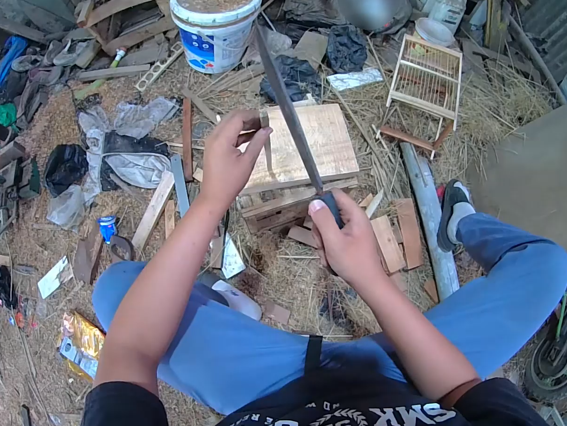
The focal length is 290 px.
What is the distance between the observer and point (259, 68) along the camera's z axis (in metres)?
0.99

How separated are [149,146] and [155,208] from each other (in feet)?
0.71

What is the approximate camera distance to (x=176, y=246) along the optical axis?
0.36 meters

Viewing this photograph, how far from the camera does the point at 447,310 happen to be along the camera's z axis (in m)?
0.46

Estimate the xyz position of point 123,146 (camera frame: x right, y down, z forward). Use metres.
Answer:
(-0.558, -0.241, 0.876)

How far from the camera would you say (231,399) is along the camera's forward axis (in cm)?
37.9

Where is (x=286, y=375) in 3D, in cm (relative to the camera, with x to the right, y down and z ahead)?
(0.4, 26.5, 41.7)

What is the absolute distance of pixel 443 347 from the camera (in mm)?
317

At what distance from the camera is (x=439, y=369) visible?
30.6 cm

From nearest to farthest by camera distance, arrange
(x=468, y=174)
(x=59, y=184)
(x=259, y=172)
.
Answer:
(x=259, y=172) < (x=59, y=184) < (x=468, y=174)

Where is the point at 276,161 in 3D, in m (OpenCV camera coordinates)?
(-0.015, -0.119, 0.657)

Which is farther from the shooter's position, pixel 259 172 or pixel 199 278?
pixel 199 278

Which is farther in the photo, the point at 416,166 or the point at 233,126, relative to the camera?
the point at 416,166

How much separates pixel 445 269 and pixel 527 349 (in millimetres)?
673

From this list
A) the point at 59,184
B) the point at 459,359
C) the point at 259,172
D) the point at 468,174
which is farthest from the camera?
the point at 468,174

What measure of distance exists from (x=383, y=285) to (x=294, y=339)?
21.2 cm

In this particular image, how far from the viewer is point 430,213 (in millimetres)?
867

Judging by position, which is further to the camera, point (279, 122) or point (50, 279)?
point (50, 279)

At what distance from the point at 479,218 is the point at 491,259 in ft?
0.69

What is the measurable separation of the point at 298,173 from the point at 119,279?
1.417ft

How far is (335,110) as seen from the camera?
0.69 meters

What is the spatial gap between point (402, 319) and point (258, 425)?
0.22m

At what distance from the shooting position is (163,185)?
90.2 centimetres
